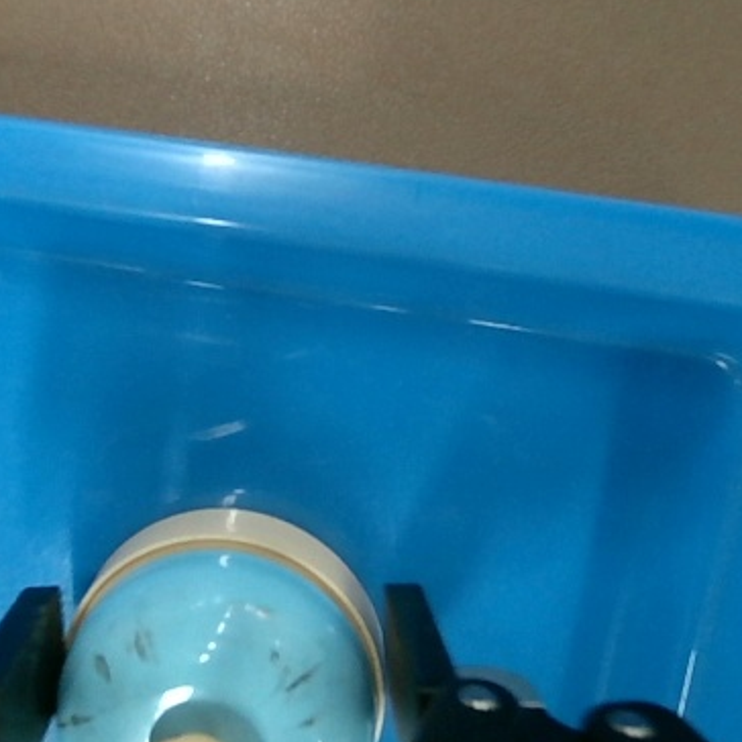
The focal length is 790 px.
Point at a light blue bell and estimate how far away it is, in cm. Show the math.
Pixel: (225, 655)
Opposite edges: (66, 661), (382, 661)
Span in pixels = 382 − 66 = 316 px
Physical span ≈ 5.4 cm
Distance = focal length × physical span / span in pixels = 790 × 5.4 / 316 = 13.5 cm
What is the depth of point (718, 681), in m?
0.149
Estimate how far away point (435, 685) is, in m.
0.118
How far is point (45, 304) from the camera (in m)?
0.162
